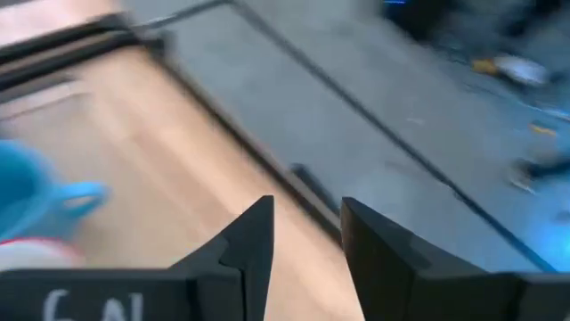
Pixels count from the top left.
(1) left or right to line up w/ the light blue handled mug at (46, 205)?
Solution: Left.
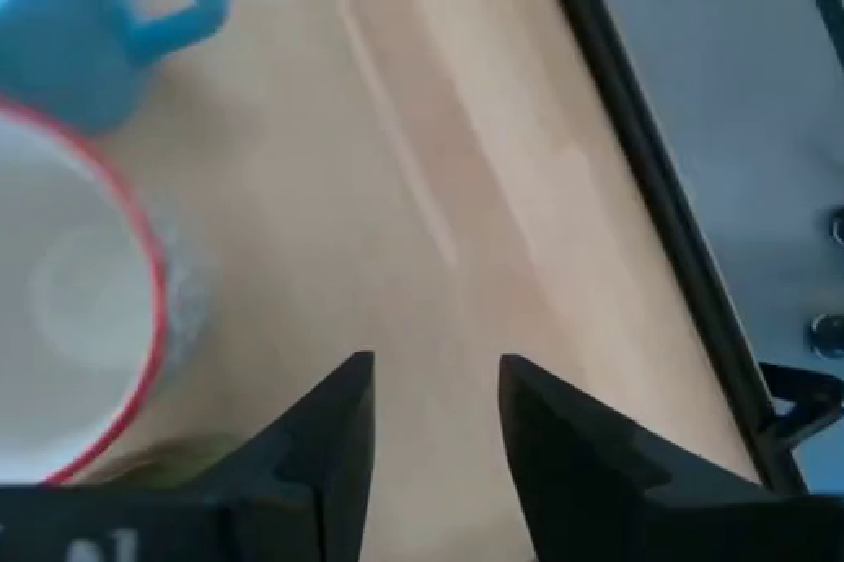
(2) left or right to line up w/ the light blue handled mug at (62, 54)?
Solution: Left.
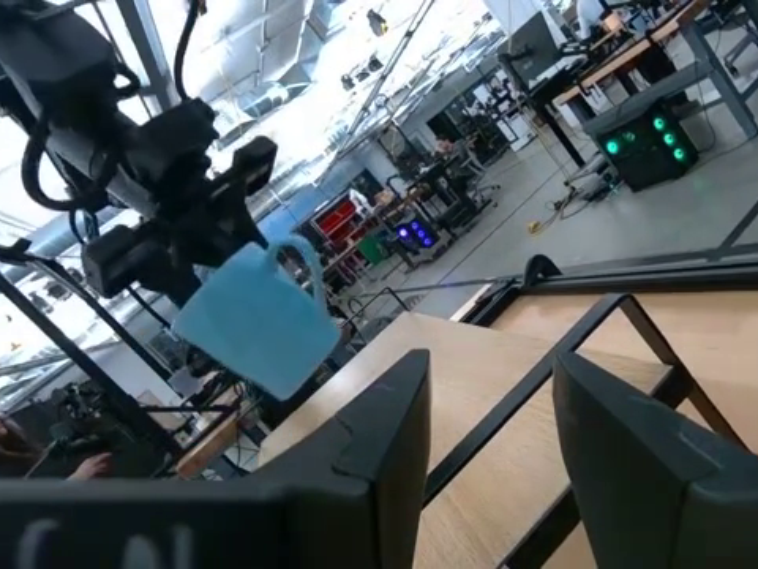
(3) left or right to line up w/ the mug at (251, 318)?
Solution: Left.
